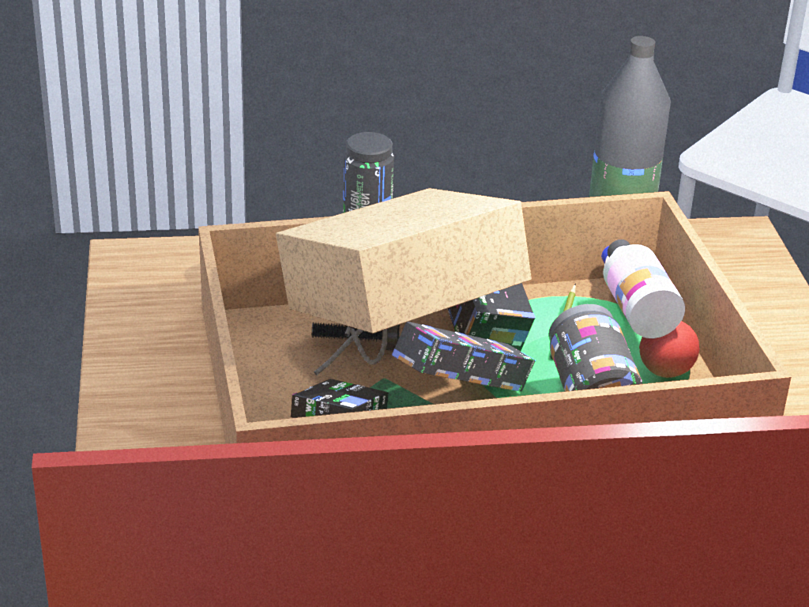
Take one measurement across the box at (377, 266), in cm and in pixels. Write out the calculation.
Actual span ≈ 28.3 cm
Endpoints: (286, 293), (523, 225)
Span in pixels = √((523 - 286)² + (293 - 225)²) = 247 px
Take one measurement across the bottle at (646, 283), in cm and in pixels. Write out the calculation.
Actual span ≈ 6.4 cm
Endpoints: (617, 301), (665, 272)
Span in pixels = √((665 - 617)² + (301 - 272)²) = 56 px
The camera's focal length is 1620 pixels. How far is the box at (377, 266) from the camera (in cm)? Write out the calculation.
Depth = focal length · actual span / span in pixels = 1620 · 28.3 / 247 = 185.6 cm
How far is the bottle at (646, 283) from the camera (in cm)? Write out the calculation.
Depth = focal length · actual span / span in pixels = 1620 · 6.4 / 56 = 185.1 cm
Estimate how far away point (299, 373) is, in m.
1.913
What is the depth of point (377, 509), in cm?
152.1
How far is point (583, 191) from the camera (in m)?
3.807
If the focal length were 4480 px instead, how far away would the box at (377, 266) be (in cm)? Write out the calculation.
Depth = focal length · actual span / span in pixels = 4480 · 28.3 / 247 = 513.3 cm
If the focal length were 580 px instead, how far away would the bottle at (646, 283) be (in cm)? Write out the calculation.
Depth = focal length · actual span / span in pixels = 580 · 6.4 / 56 = 66.3 cm
